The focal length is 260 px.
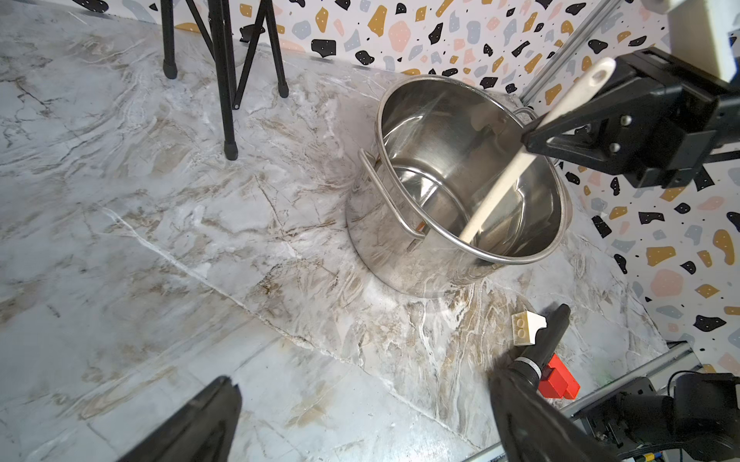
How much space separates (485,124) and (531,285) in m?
0.293

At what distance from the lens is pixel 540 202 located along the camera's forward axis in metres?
0.365

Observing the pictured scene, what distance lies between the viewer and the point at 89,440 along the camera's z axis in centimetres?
23.0

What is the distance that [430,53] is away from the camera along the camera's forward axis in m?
0.651

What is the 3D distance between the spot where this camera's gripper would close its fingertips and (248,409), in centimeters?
24.9

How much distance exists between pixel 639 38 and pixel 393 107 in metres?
0.716

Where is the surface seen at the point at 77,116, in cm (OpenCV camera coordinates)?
(-37.7, -15.3, 34.0)

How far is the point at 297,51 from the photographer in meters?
0.567

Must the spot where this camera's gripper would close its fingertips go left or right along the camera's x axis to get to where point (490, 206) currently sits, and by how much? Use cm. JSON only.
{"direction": "right", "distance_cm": 13.3}

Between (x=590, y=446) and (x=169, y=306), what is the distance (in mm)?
356

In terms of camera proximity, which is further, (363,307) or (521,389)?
(363,307)

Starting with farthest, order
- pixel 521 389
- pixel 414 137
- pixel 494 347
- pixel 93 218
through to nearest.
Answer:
pixel 414 137
pixel 494 347
pixel 93 218
pixel 521 389

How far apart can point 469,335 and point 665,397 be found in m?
0.306

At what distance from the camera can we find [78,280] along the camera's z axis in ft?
0.893

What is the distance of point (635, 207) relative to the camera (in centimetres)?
63.1

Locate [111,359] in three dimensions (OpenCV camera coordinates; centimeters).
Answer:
(-25.1, 10.9, 25.6)

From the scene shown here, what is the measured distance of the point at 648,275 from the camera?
0.618 metres

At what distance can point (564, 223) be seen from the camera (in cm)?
31.7

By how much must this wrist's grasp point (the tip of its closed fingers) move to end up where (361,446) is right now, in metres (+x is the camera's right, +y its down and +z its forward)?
(-0.005, 0.170, 0.201)

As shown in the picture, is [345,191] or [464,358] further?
[345,191]

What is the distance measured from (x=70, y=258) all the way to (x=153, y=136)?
0.584 feet

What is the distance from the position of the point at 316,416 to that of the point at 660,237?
0.817m

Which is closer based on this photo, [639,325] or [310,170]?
[310,170]

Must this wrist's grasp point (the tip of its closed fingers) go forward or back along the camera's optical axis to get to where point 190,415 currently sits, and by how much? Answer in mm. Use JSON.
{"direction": "back", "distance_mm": 22}

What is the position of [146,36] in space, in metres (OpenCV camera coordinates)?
(-0.363, -0.318, 0.430)

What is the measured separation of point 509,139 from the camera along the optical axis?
38.7 centimetres

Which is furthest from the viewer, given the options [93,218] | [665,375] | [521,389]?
[665,375]
